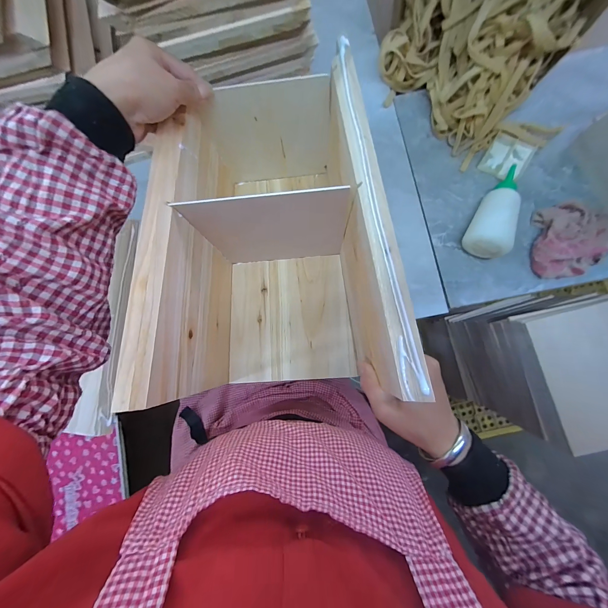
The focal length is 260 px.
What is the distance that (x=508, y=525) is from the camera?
23.7 centimetres

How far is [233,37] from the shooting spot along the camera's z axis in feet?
1.144

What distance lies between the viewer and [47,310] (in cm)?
20.1

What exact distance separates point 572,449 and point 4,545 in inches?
22.45

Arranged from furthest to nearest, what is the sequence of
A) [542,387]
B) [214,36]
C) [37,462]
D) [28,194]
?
[542,387]
[214,36]
[28,194]
[37,462]

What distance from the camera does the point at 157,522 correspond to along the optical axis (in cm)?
18.0

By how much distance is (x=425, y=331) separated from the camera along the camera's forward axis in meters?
0.757

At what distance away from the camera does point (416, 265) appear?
17.56 inches

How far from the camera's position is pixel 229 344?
439 millimetres

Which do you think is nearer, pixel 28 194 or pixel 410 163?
pixel 28 194

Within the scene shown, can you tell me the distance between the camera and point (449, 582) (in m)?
0.166

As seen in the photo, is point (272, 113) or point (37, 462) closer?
point (37, 462)

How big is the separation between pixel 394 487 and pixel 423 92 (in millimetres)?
626

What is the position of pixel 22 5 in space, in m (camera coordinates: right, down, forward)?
(-0.326, -0.346, 0.307)

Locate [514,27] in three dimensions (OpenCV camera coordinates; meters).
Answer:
(0.298, -0.391, 0.375)

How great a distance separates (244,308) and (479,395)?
0.527 meters

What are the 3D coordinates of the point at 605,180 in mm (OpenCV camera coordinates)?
(465, -190, 408)

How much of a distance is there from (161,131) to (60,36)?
0.252 metres

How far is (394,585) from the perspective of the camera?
0.526 feet

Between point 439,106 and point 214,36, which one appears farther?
point 439,106

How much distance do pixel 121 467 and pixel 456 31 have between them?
1198mm

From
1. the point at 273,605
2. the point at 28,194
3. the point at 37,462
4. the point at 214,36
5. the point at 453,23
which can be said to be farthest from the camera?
the point at 453,23

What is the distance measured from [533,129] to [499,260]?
0.228 m
